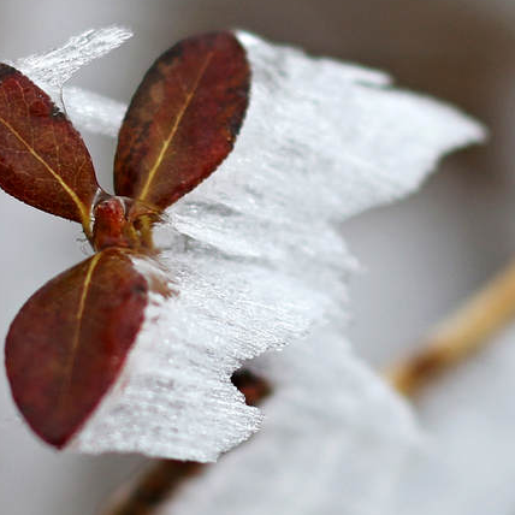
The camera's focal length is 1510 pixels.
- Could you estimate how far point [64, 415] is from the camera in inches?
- Estimated at 3.8 in.
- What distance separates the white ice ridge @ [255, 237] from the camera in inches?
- Around 4.6 in.
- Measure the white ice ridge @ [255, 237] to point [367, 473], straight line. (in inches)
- That's roughly 1.6 in.
